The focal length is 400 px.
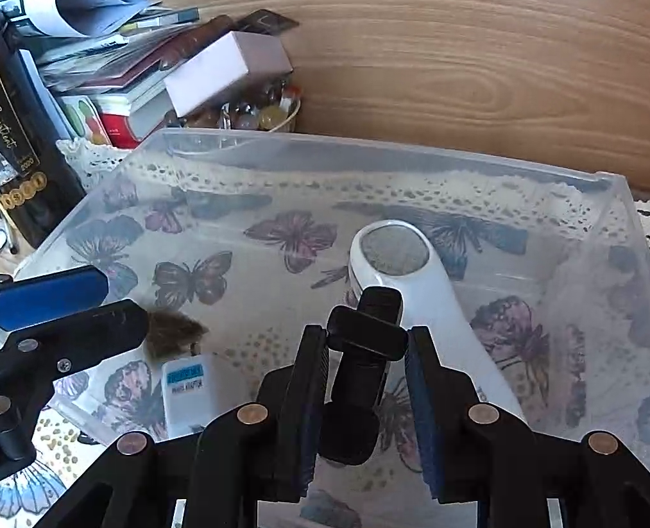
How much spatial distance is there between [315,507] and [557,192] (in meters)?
0.174

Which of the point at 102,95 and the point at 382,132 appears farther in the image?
the point at 382,132

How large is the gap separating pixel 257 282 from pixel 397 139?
0.567ft

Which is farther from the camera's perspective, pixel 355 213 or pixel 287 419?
pixel 355 213

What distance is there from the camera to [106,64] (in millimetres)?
209

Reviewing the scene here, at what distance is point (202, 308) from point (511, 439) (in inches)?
7.04

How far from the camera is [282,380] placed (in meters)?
0.091

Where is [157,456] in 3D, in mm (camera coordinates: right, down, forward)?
(-36, 40, 71)

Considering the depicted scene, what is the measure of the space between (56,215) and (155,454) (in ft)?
0.928

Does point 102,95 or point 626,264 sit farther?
point 102,95

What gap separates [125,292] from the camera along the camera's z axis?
8.78 inches

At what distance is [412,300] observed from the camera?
0.517 ft

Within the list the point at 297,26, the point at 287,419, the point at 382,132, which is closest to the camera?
the point at 287,419

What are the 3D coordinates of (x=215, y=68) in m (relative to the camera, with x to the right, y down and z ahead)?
(-0.076, -0.130, 0.237)

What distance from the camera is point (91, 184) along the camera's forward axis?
0.986ft

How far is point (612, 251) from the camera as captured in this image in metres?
0.137

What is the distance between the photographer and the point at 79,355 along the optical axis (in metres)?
0.107

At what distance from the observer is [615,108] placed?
218 mm

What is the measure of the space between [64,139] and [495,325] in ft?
1.104

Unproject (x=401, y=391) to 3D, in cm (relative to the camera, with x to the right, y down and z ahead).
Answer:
(3.3, 5.6, 16.6)

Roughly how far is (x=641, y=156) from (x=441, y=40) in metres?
0.186

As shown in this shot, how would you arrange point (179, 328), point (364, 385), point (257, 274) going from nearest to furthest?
point (364, 385), point (179, 328), point (257, 274)

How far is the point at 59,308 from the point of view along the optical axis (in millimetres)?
137
